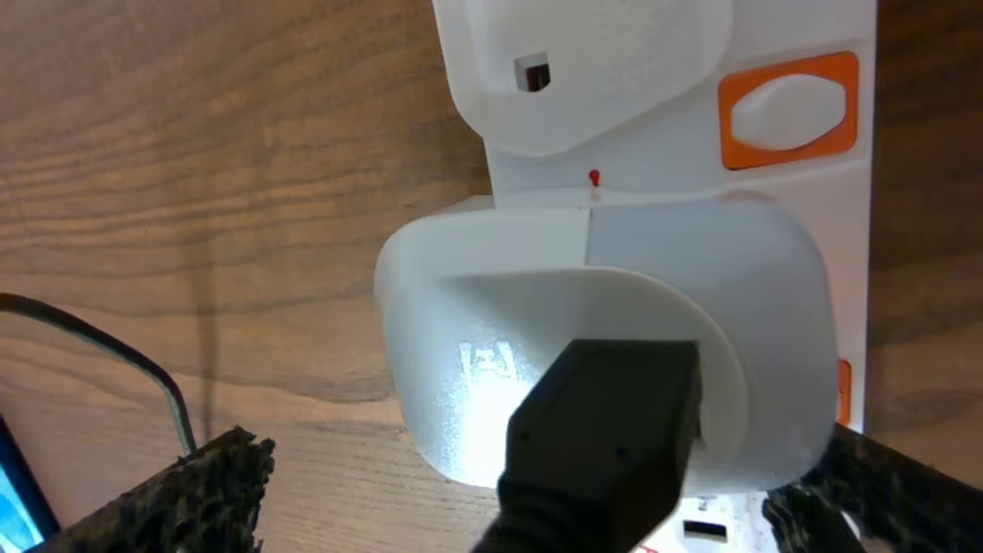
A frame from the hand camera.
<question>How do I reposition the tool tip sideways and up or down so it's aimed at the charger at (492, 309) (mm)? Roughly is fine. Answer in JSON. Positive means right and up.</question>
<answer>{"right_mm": 1, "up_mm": 38}</answer>
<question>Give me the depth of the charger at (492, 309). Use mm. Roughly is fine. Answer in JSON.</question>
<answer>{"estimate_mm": 68}</answer>
